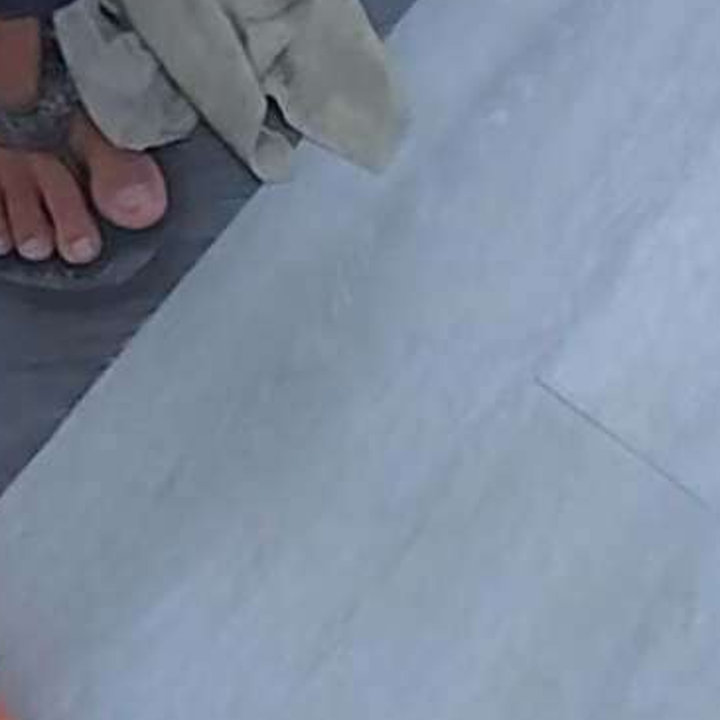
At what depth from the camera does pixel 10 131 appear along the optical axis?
0.49 metres

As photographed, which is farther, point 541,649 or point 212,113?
point 212,113

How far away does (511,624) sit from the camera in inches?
18.51

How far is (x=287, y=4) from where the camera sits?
20.60 inches

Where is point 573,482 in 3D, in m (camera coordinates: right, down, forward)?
(0.091, 0.052, 0.482)

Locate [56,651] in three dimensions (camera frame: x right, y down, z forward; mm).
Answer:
(-125, 121, 479)

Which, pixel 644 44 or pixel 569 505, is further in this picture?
pixel 644 44

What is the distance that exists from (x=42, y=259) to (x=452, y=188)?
18.5 cm

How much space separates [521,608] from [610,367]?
110mm

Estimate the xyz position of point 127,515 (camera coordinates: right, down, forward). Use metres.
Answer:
(-0.099, 0.066, 0.492)

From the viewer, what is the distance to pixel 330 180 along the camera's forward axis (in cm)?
52.1

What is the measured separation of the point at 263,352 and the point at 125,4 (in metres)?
0.17

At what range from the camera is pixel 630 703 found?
457 mm

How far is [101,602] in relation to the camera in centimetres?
48.4

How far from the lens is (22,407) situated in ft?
1.66

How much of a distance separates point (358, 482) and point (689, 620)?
14.8 centimetres

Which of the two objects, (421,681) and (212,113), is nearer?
(421,681)

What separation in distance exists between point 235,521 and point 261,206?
0.465ft

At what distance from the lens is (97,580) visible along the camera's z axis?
1.597 ft

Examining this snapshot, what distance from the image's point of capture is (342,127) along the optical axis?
0.52 m

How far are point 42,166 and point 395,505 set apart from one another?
211mm
